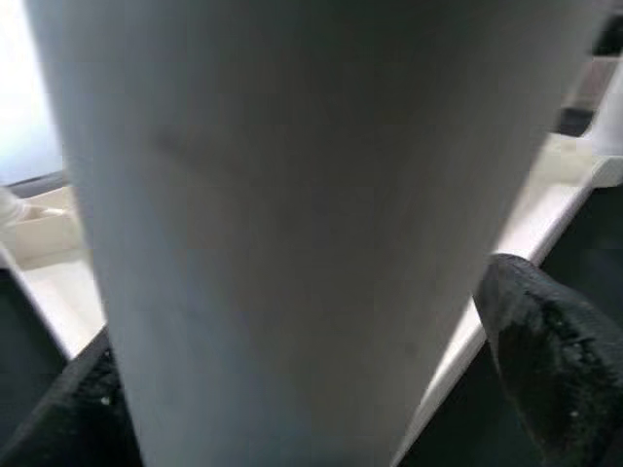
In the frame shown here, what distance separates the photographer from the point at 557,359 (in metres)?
0.067

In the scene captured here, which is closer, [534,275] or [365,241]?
[365,241]

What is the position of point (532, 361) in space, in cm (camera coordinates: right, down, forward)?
(4.1, 2.5, 7.2)

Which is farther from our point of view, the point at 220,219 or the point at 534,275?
the point at 534,275

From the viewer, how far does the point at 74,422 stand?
61mm

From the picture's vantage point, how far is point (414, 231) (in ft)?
0.164

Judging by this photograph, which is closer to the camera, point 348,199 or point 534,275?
point 348,199

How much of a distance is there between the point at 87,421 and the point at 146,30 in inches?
2.27

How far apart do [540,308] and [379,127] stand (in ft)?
0.171

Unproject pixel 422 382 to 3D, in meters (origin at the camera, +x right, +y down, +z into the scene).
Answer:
(0.021, 0.029, 0.073)

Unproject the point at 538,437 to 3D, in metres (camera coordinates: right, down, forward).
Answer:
(0.041, 0.037, 0.069)

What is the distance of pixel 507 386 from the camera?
78 millimetres

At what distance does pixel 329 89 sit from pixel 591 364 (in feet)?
0.193

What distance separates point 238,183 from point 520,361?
0.065 meters

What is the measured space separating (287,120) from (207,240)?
0.061 ft

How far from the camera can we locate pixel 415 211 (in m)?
0.049

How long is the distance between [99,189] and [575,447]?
0.267 feet

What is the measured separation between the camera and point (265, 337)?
0.055m

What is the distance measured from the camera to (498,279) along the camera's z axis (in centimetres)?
8.4

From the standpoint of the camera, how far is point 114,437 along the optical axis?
64mm

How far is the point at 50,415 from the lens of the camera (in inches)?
2.37
